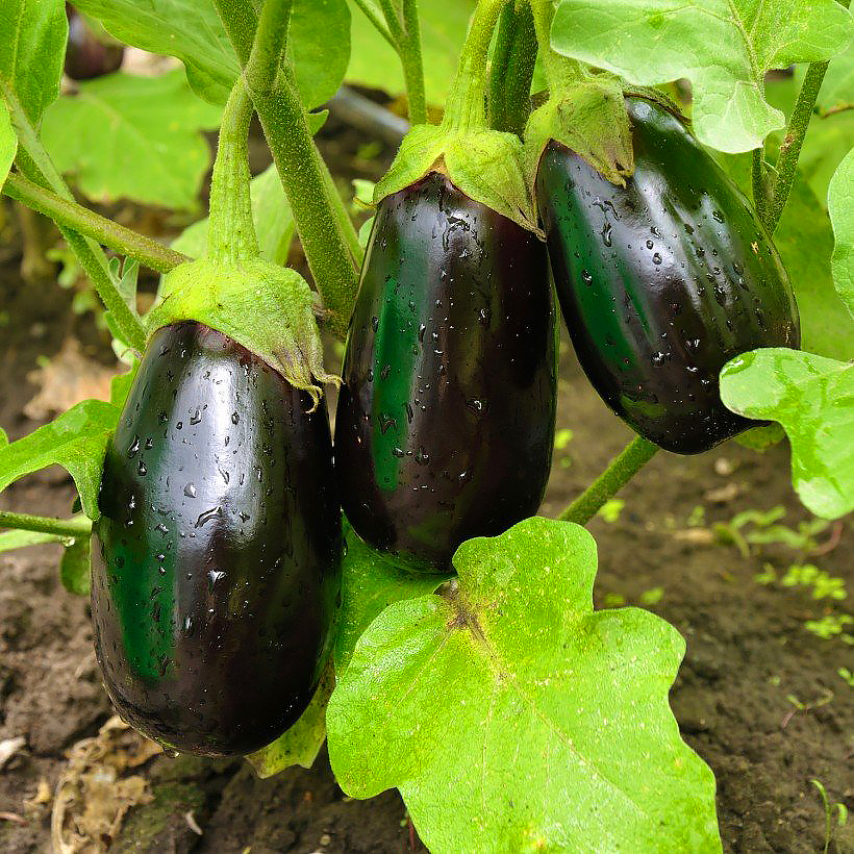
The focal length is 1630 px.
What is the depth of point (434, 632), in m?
0.55
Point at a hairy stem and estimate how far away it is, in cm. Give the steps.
Location: (75, 241)
Opposite edges: (2, 93), (140, 351)
Apparent span = √((140 - 2)² + (351 - 93)²) = 293 px
Physical span ≈ 11.2 cm
Depth = focal length · physical span / apparent span = 1630 · 11.2 / 293 = 62.3 cm
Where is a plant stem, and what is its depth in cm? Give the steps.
Location: (232, 185)
Opposite edges: (228, 262), (239, 77)
Apparent span = √((239 - 228)² + (262 - 77)²) = 185 px
Physical span ≈ 6.2 cm
Depth = focal length · physical span / apparent span = 1630 · 6.2 / 185 = 54.6 cm
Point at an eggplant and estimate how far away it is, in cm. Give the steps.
Location: (214, 549)
Opposite edges: (214, 330), (214, 755)
Apparent span = 755 - 330 = 425 px
Physical span ≈ 13.7 cm
Depth = focal length · physical span / apparent span = 1630 · 13.7 / 425 = 52.5 cm
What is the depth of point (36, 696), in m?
0.73
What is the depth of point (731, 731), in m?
0.68
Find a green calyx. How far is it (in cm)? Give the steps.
Location: (244, 273)
Opposite edges: (234, 85), (316, 404)
Apparent span = √((316 - 234)² + (404 - 85)²) = 329 px
Physical span ≈ 10.9 cm
Depth = focal length · physical span / apparent span = 1630 · 10.9 / 329 = 54.0 cm
